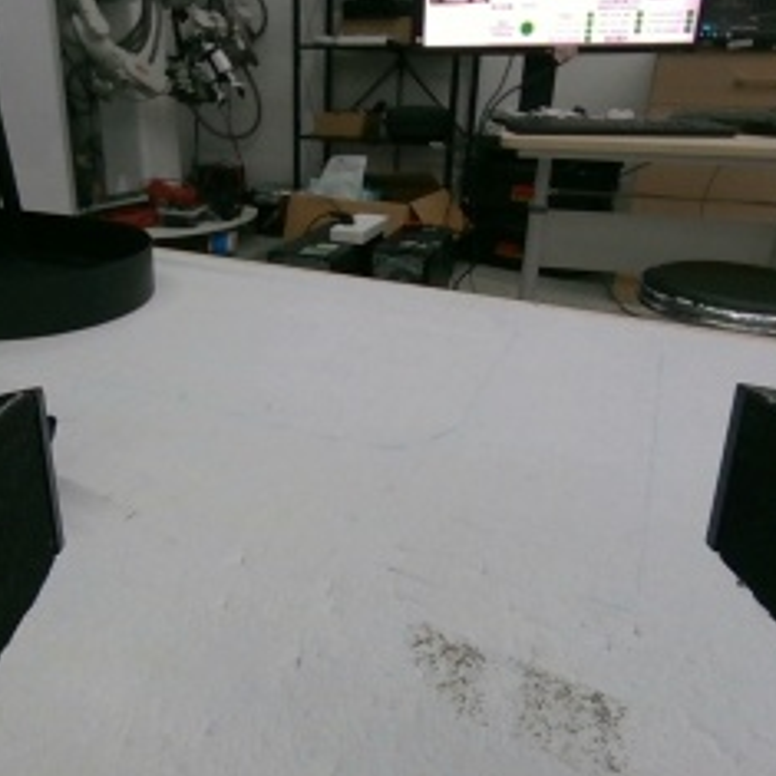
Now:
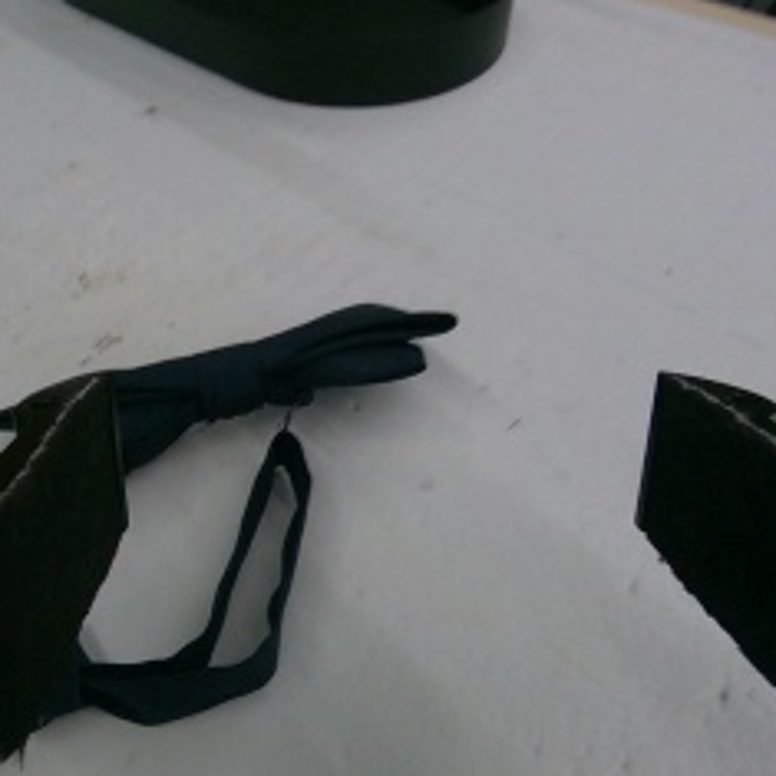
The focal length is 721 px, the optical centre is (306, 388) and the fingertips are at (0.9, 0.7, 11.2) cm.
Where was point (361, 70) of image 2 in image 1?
[23, 308]
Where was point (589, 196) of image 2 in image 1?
[211, 371]
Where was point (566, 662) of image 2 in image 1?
[161, 668]
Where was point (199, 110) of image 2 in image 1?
out of view
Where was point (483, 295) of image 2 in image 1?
[115, 439]
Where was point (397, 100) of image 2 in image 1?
[58, 331]
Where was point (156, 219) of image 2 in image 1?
out of view
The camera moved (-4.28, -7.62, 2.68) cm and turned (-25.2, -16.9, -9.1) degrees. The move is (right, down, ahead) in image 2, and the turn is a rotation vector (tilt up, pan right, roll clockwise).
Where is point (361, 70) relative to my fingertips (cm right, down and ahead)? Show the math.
In image 1: (23, 308)
Lens distortion: small
Without the rotation = (23, 308) rotated by (25.2, 16.9, 9.1) degrees = (269, -70)
Disparity in y = -70 - 70 = -140 px
Pixels from centre = -70 - 388 = -458 px
Depth = (focal length × move down - pixels from centre × move ahead) / disparity = (721 × (-7.62) - (-458) × 2.68) / (-140) = (-5494.02 - (-1227.44)) / (-140) = -4266.58 / (-140) = 30.5 cm
Right of the camera = (x - centre x) × depth / focal length = (361 - 306) × 30.5 / 721 = 2.3 cm
Down from the camera = (y - centre y) × depth / focal length = (70 - 388) × 30.5 / 721 = -13.5 cm
From the fingertips = (right, down, depth) - fingertips = (2.3, -13.5, 30.5) - (0.9, 0.7, 11.2) = (1.4, -14.2, 19.3) cm
Is that point where the fingertips would close? no
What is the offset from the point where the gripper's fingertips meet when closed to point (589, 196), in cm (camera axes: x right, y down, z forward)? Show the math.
In image 1: (211, 371)
Lens distortion: small
Without the rotation = (211, 371) rotated by (25.2, 16.9, 9.1) degrees = (462, 26)
Disparity in y = 26 - 196 = -170 px
Pixels from centre = 26 - 388 = -362 px
Depth = (focal length × move down - pixels from centre × move ahead) / disparity = (721 × (-7.62) - (-362) × 2.68) / (-170) = (-5494.02 - (-970.16)) / (-170) = -4523.86 / (-170) = 26.6 cm
Right of the camera = (x - centre x) × depth / focal length = (589 - 306) × 26.6 / 721 = 10.4 cm
Down from the camera = (y - centre y) × depth / focal length = (196 - 388) × 26.6 / 721 = -7.1 cm
From the fingertips = (right, down, depth) - fingertips = (10.4, -7.1, 26.6) - (0.9, 0.7, 11.2) = (9.5, -7.8, 15.4) cm
Is that point where the fingertips would close? no
